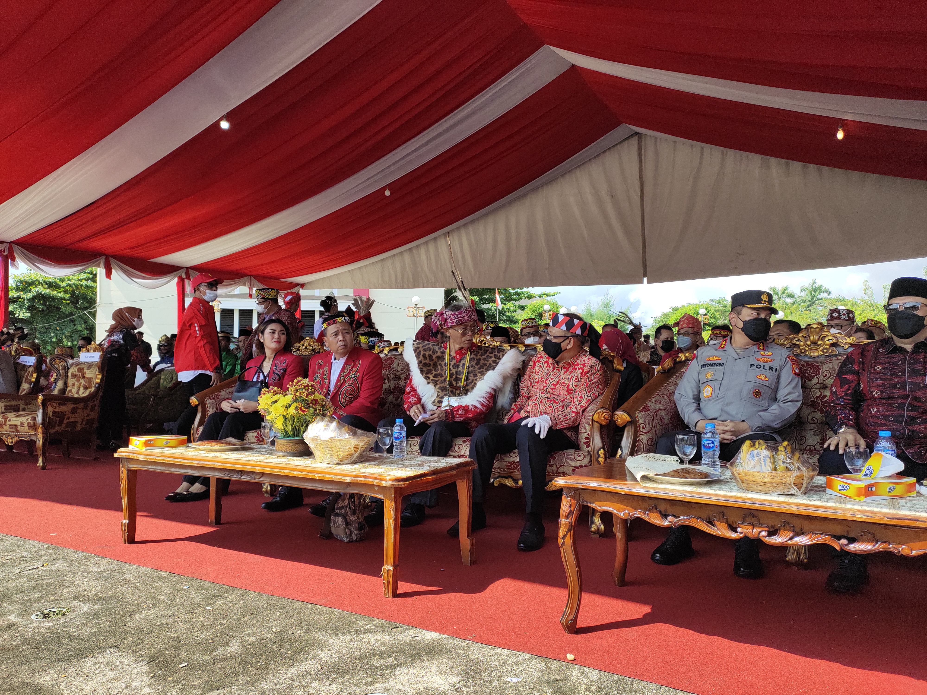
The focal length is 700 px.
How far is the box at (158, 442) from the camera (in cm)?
345.3
